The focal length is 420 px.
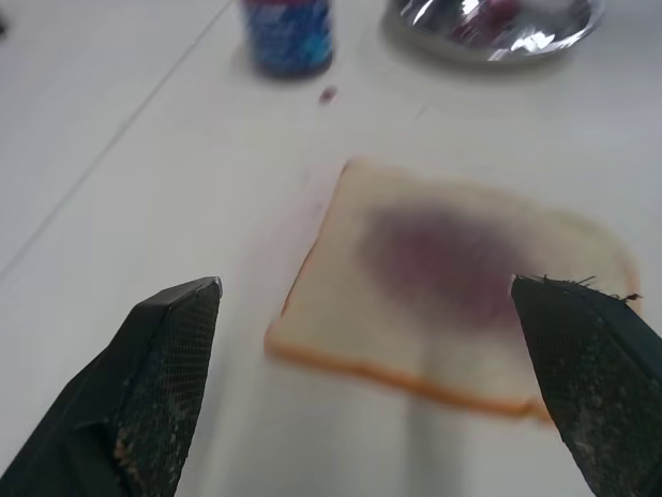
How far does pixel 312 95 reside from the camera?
284 millimetres

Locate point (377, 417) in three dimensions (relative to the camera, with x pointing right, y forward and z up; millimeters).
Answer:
(18, 164, -66)

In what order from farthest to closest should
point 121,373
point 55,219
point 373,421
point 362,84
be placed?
1. point 362,84
2. point 55,219
3. point 373,421
4. point 121,373

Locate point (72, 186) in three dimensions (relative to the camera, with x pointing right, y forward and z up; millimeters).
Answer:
(-149, 244, 35)

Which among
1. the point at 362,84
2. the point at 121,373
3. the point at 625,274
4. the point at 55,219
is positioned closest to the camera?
the point at 121,373

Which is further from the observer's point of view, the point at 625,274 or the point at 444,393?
the point at 625,274

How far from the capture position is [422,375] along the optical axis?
0.169m

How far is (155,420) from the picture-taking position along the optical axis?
67 millimetres

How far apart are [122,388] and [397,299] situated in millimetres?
139

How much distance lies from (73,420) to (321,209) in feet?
0.578

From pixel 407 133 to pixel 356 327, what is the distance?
0.440 feet

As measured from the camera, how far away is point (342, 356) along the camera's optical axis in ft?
0.577

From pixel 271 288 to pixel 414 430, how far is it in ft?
0.282

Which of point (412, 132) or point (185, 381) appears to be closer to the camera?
point (185, 381)

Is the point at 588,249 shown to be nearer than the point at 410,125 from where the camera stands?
Yes

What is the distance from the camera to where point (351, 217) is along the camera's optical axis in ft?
0.689

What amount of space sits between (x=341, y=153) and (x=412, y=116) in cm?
5.6

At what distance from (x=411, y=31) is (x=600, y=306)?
0.872ft

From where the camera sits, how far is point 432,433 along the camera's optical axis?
160 millimetres

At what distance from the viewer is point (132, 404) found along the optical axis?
0.198 ft

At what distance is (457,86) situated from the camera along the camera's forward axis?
28.6cm

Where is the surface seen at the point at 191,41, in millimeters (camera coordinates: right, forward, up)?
(-108, 331, 161)

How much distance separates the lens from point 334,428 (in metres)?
0.162
